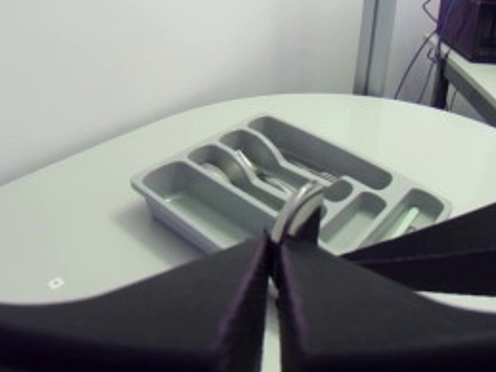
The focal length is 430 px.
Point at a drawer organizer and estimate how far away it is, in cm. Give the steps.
Location: (217, 190)
Endpoints: (133, 181), (414, 185)
Size in the image = sqrt((414 - 133)^2 + (185 - 181)^2) = 281 px
Actual size ≈ 39.3 cm
Depth = focal length * actual size / size in the image = 430 * 39.3 / 281 = 60.1 cm
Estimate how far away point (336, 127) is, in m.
0.83
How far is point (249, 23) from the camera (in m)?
0.96
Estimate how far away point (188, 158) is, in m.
0.62
